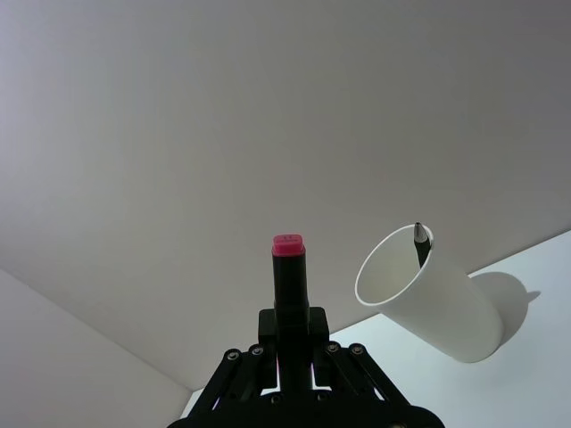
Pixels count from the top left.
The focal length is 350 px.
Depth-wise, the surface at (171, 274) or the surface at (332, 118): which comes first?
The surface at (332, 118) is closer to the camera.

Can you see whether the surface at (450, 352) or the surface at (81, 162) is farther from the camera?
I'd go with the surface at (81, 162).

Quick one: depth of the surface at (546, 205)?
It's about 0.318m away.

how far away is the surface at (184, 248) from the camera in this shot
Its depth is about 0.521m.

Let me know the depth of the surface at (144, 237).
That's 0.533m.

